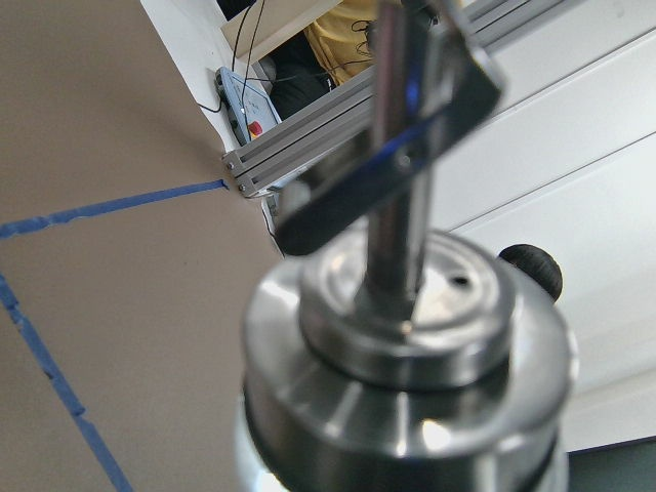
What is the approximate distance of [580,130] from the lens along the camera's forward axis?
7.367 ft

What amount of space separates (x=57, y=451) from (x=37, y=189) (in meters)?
0.189

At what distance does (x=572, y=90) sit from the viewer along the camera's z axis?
7.242 ft

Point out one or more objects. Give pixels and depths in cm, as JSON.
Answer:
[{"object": "spout cap", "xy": [410, 338], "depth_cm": 11.6}]

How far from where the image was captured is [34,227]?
33.7 cm

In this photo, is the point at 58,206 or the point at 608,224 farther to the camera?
the point at 608,224

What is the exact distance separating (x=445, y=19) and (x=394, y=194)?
40 millimetres

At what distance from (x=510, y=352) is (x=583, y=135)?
247.9 centimetres

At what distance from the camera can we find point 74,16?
0.498m

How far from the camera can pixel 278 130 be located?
610 mm

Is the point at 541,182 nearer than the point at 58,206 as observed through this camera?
No

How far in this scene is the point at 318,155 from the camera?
23.95 inches

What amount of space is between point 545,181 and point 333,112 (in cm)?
205.7

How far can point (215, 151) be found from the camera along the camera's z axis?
2.112 ft

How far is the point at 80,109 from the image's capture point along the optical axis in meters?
0.439

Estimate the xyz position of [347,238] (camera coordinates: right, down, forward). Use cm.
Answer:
(0.6, -0.2, 14.4)

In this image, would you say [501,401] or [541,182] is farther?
[541,182]

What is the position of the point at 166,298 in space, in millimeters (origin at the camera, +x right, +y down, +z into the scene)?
(-146, 49, 425)
